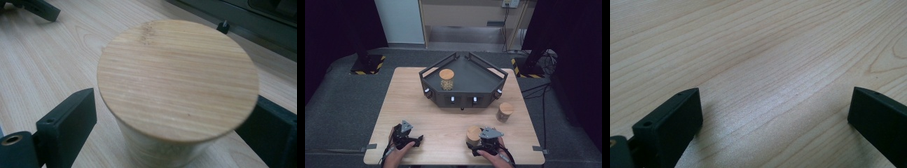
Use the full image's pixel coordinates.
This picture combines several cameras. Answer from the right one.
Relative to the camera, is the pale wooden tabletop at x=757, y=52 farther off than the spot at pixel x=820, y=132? yes
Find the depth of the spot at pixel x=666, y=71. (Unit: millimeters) Roughly 131 mm.
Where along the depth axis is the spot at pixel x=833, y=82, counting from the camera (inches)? That's 5.0 in.
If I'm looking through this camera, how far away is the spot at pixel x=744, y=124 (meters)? Looks like 0.113 m.
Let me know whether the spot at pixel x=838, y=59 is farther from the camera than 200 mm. no
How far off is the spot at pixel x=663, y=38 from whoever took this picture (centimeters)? Close to 14.6 cm.
